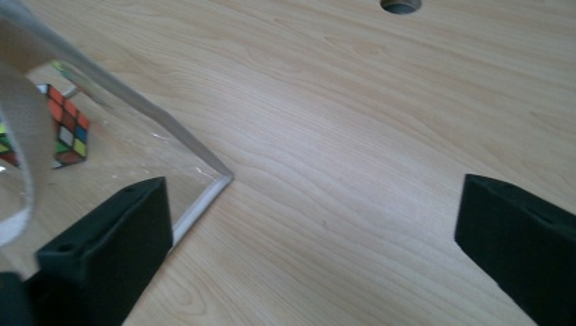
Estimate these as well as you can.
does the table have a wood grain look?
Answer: yes, it does
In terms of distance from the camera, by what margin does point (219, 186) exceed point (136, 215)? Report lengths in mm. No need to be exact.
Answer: It's 190 mm farther away.
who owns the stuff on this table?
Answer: i can't tell who owns it from a photo.
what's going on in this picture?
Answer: two black gripper fingers are over a light wood-look table, with a see-through bag and a multicoloured puzzle cube on the left.
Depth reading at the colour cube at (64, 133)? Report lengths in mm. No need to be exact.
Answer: 275 mm.
